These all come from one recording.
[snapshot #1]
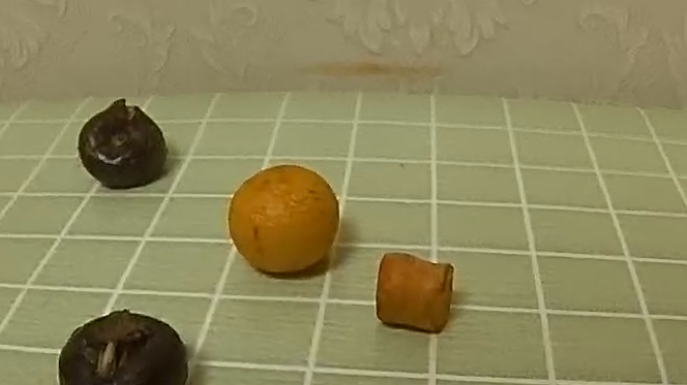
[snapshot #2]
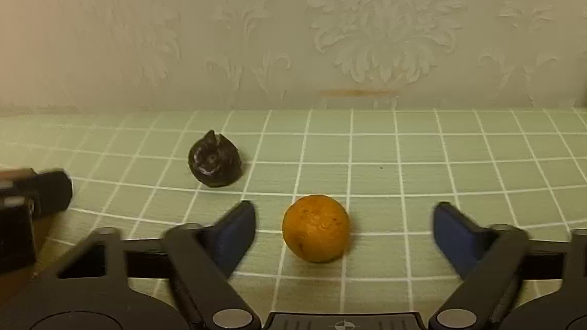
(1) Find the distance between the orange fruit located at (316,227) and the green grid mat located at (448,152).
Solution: 5in
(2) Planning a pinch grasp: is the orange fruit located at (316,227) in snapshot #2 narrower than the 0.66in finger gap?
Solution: no
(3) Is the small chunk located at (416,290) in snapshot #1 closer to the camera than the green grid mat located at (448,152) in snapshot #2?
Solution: yes
